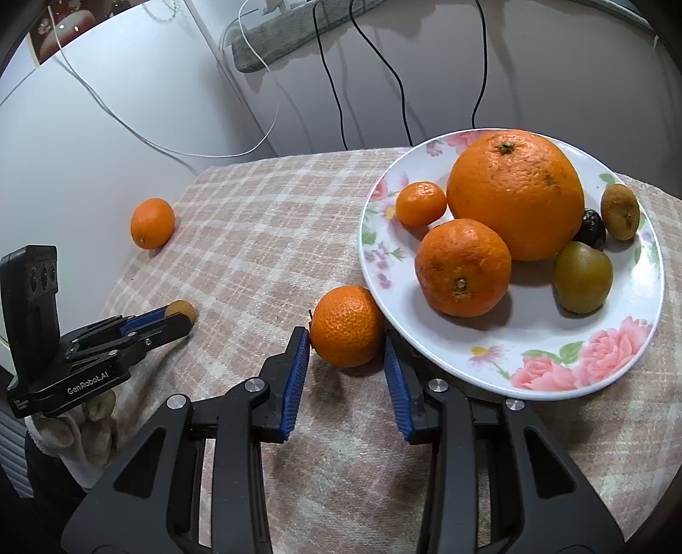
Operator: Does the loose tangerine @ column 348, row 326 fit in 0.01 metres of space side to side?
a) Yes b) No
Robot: b) No
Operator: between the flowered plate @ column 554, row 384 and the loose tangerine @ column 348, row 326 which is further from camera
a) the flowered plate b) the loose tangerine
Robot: b) the loose tangerine
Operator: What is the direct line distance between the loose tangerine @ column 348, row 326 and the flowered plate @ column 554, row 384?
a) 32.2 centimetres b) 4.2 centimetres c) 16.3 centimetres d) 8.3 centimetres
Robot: d) 8.3 centimetres
